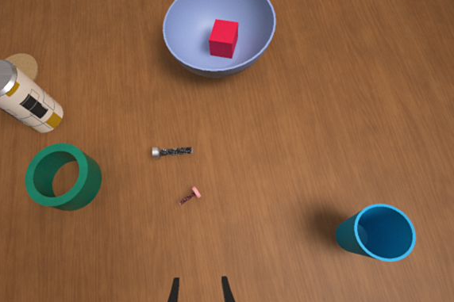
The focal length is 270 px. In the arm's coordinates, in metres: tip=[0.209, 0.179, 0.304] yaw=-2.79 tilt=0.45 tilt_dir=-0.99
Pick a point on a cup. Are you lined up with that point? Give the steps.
Cup: pixel (378, 233)
Where the gripper would land: (220, 261)
Gap right in the picture ≈ 0.217 m
Gap up in the picture ≈ 0.033 m
Picture right, in the arm's axes = (cos(yaw), sin(yaw)) = (cos(-2.79), sin(-2.79)) = (-0.939, -0.344)
Picture up, in the arm's axes = (-sin(yaw), cos(yaw)) = (0.344, -0.939)
Move = gap right · picture right + gap up · picture up = 0.217 · (-0.939, -0.344) + 0.033 · (0.344, -0.939) = (-0.192, -0.106) m
Target = tip + move = (0.209, 0.179) + (-0.192, -0.106) = (0.017, 0.073) m
Length of the move = √((-0.192)² + (-0.106)²) = 0.219 m
Lined up (within 0.02 m)? 0.219 ≥ 0.02, so no
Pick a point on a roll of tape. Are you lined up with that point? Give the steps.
Roll of tape: pixel (49, 168)
Where the gripper would land: (220, 261)
Gap right in the picture ≈ -0.281 m
Gap up in the picture ≈ 0.158 m
Picture right, in the arm's axes = (cos(yaw), sin(yaw)) = (cos(-2.79), sin(-2.79)) = (-0.939, -0.344)
Picture up, in the arm's axes = (-sin(yaw), cos(yaw)) = (0.344, -0.939)
Move = gap right · picture right + gap up · picture up = -0.281 · (-0.939, -0.344) + 0.158 · (0.344, -0.939) = (0.318, -0.052) m
Target = tip + move = (0.209, 0.179) + (0.318, -0.052) = (0.527, 0.127) m
Length of the move = √(0.318² + (-0.052)²) = 0.322 m
Lined up (within 0.02 m)? 0.322 ≥ 0.02, so no
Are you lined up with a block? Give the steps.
Block: pixel (223, 38)
Where the gripper would land: (220, 261)
Gap right in the picture ≈ 0.023 m
Gap up in the picture ≈ 0.369 m
Picture right, in the arm's axes = (cos(yaw), sin(yaw)) = (cos(-2.79), sin(-2.79)) = (-0.939, -0.344)
Picture up, in the arm's axes = (-sin(yaw), cos(yaw)) = (0.344, -0.939)
Move = gap right · picture right + gap up · picture up = 0.023 · (-0.939, -0.344) + 0.369 · (0.344, -0.939) = (0.105, -0.354) m
Target = tip + move = (0.209, 0.179) + (0.105, -0.354) = (0.314, -0.175) m
Length of the move = √(0.105² + (-0.354)²) = 0.369 m
Lined up (within 0.02 m)? 0.369 ≥ 0.02, so no
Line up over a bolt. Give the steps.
Bolt: pixel (190, 196)
Where the gripper would land: (220, 261)
Gap right in the picture ≈ -0.041 m
Gap up in the picture ≈ 0.100 m
Picture right, in the arm's axes = (cos(yaw), sin(yaw)) = (cos(-2.79), sin(-2.79)) = (-0.939, -0.344)
Picture up, in the arm's axes = (-sin(yaw), cos(yaw)) = (0.344, -0.939)
Move = gap right · picture right + gap up · picture up = -0.041 · (-0.939, -0.344) + 0.100 · (0.344, -0.939) = (0.073, -0.080) m
Target = tip + move = (0.209, 0.179) + (0.073, -0.080) = (0.282, 0.099) m
Length of the move = √(0.073² + (-0.080)²) = 0.108 m
Already lined up (within 0.02 m)? 0.108 ≥ 0.02, so no
